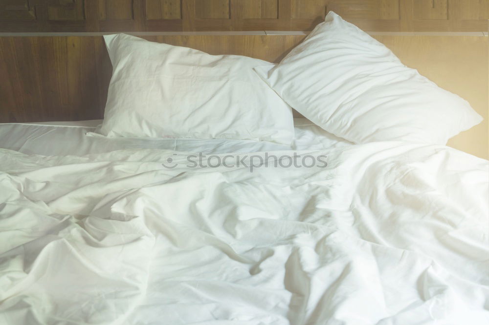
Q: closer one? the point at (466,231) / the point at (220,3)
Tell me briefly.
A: The closer one is the point at (466,231).
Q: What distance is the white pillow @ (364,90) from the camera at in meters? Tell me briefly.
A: I'd say 2.17 m.
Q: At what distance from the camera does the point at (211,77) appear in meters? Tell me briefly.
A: It's 2.20 m away.
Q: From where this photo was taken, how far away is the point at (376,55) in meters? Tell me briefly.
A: I'd say 2.28 m.
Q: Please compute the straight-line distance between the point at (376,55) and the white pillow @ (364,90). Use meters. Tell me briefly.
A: 0.18 m
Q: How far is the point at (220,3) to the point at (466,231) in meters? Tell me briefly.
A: Looks like 1.29 m.
